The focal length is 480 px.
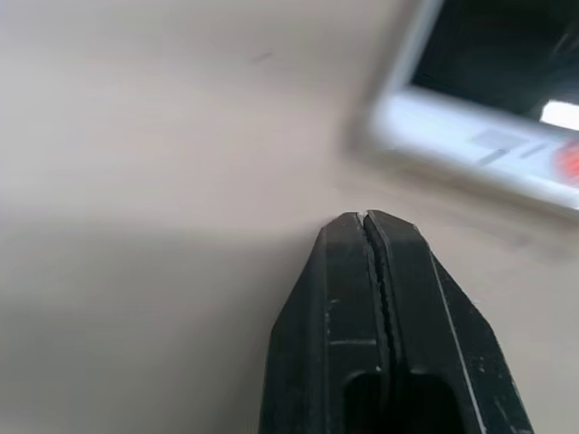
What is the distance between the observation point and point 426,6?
120 millimetres

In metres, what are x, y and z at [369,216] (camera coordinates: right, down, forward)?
(0.015, 0.000, 0.086)

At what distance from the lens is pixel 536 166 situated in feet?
0.32

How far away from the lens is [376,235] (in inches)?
3.01

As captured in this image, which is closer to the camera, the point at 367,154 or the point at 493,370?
the point at 493,370

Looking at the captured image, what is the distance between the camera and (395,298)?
0.07m

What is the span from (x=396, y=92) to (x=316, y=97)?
0.75 inches

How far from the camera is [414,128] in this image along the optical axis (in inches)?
4.06

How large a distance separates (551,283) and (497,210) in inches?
0.72

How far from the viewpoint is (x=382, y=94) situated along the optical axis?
111 mm

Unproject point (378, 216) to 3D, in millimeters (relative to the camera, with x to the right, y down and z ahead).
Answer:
(16, 0, 86)

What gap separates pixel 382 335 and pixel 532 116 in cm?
7.0

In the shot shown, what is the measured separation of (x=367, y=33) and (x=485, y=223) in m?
0.06

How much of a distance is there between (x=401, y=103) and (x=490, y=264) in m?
0.04

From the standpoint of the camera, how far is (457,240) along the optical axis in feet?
0.32

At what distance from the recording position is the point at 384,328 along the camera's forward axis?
62 mm

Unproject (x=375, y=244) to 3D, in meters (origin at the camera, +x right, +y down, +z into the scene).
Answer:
(0.014, 0.004, 0.074)

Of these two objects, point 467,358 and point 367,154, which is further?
point 367,154

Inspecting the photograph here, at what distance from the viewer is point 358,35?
4.75 inches
